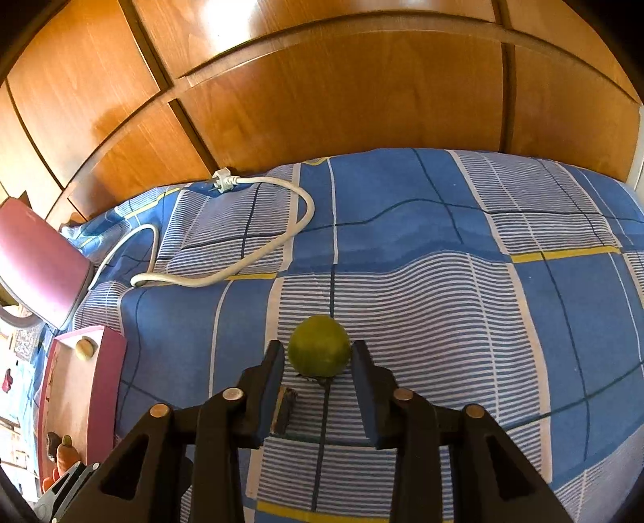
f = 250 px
| the spot at <372, 434> distance to camera | 3 inches |
| estimated depth of the spot at <261, 136> | 10 inches |
| depth to the spot at <378, 155> | 9 inches |
| the spot at <341, 443> z-depth | 4 inches |
| the spot at <347, 404> ↔ the spot at <341, 443> distance | 1 inch |
| the spot at <347, 404> distance to camera | 5 inches |
| the spot at <317, 367> depth from viewpoint | 5 inches |
